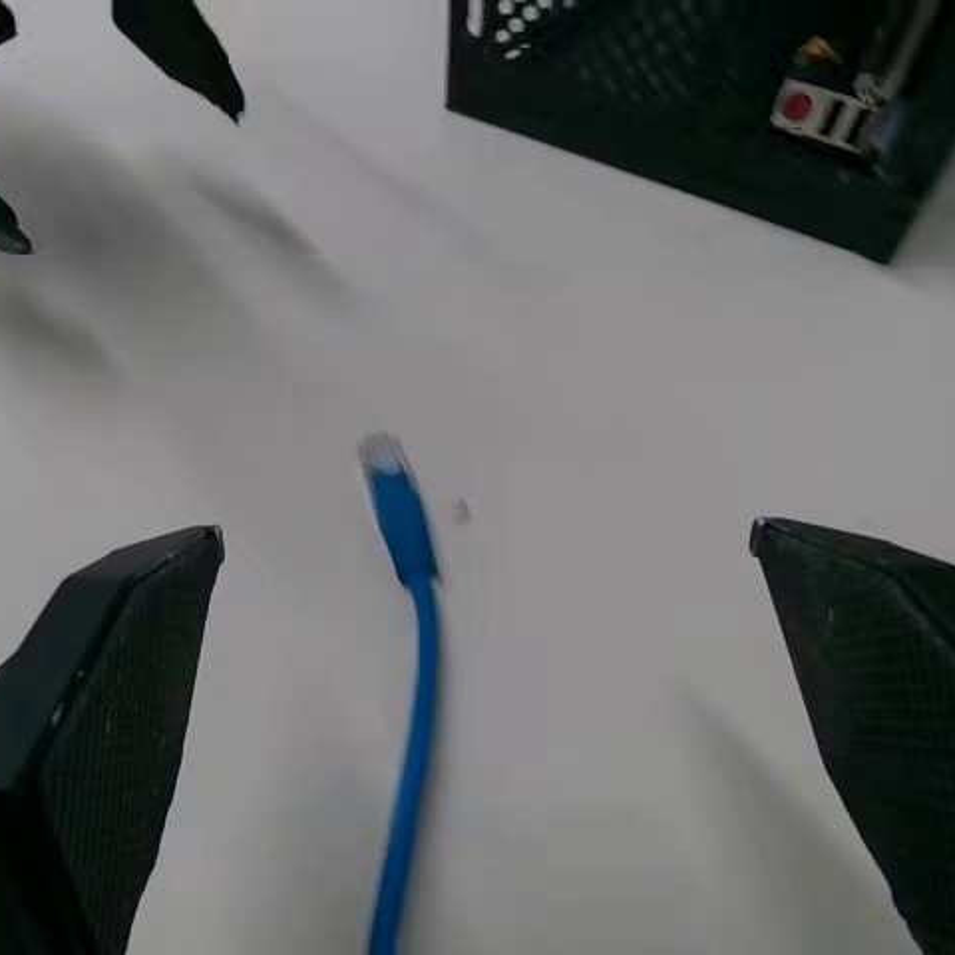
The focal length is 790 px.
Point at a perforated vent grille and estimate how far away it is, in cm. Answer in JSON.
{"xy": [108, 776], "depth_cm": 6.6}
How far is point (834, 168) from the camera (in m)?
0.258
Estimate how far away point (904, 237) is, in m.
0.258
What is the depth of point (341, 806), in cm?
14.6
